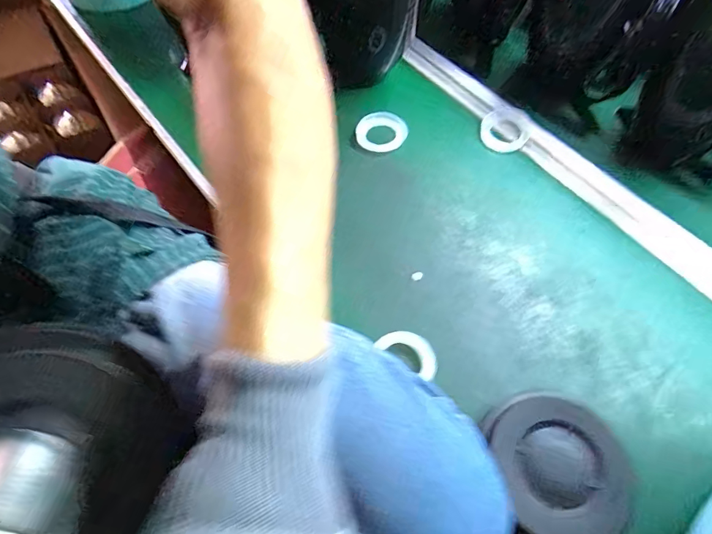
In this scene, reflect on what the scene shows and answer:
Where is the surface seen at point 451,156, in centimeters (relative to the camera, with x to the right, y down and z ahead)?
(11.7, -13.5, 54.2)

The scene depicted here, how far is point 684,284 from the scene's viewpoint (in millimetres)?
464

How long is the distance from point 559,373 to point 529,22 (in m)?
0.464

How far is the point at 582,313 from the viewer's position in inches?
17.32

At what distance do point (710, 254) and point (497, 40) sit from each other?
39.4cm

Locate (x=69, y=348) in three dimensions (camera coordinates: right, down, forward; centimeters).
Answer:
(-18.5, 5.3, 28.6)

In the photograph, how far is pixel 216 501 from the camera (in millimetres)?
145

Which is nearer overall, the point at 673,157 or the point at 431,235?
the point at 431,235

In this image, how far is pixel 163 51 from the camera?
71.7 centimetres

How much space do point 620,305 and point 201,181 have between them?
47.4 cm

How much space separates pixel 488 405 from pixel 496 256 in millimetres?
161

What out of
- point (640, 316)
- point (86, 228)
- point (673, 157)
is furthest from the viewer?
point (673, 157)

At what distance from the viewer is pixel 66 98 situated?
3.112 ft

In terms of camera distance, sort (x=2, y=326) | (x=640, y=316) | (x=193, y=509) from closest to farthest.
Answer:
(x=193, y=509) < (x=2, y=326) < (x=640, y=316)

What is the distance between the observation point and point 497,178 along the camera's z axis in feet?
1.713

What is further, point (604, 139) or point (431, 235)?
point (604, 139)

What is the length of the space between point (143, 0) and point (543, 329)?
70.6 centimetres

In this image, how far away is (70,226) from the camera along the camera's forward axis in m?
0.336

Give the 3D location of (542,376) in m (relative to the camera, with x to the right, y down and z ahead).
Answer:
(0.173, 0.102, 0.409)

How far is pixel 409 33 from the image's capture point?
1.916ft

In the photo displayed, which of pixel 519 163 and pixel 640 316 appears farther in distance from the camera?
pixel 519 163

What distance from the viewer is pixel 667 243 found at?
18.83 inches

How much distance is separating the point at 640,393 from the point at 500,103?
37.2 cm
